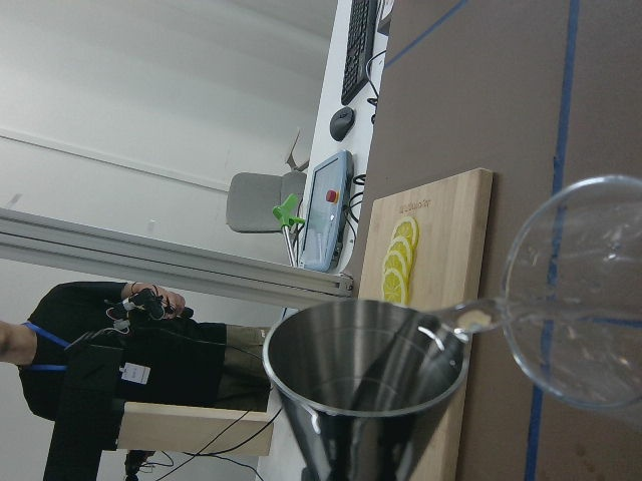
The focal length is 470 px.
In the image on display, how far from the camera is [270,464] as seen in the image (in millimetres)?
1256

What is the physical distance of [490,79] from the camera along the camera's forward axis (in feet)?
1.689

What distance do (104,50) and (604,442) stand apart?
2.759 meters

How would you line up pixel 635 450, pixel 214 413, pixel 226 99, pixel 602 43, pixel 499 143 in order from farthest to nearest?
pixel 226 99
pixel 214 413
pixel 499 143
pixel 602 43
pixel 635 450

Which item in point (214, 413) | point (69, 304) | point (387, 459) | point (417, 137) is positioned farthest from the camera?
point (69, 304)

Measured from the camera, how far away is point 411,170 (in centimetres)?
63.8

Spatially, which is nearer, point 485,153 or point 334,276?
point 485,153

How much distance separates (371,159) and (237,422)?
0.849 metres

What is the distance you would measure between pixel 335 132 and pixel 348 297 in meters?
0.636

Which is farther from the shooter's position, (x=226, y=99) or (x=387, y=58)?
(x=226, y=99)

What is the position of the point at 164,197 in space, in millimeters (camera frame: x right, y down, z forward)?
(-842, -243, 2499)

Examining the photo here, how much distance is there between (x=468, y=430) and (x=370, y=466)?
0.304 meters

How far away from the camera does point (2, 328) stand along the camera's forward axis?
59.39 inches

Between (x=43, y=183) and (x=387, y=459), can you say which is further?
(x=43, y=183)

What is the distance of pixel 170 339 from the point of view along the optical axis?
1596 millimetres

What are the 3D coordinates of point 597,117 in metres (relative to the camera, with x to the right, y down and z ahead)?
(0.221, -0.100, 0.372)

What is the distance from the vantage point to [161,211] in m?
2.488

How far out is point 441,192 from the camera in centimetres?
52.6

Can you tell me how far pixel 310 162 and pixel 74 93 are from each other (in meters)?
1.622

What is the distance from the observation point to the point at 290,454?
3.701ft

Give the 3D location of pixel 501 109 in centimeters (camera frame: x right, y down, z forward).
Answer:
(18.7, -13.9, 48.6)

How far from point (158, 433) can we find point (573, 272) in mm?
1239

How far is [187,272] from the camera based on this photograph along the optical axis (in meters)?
0.641
